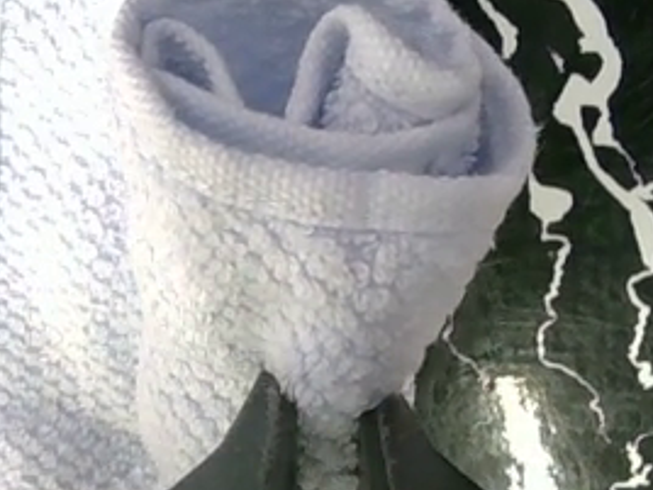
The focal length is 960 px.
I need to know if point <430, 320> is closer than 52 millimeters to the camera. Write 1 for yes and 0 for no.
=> 0
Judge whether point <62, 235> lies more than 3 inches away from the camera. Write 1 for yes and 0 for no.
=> 1
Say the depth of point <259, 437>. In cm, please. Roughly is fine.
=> 11 centimeters
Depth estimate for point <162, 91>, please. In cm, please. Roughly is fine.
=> 12 centimeters
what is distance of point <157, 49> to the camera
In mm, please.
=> 122 millimeters
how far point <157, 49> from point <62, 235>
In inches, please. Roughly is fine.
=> 3 inches
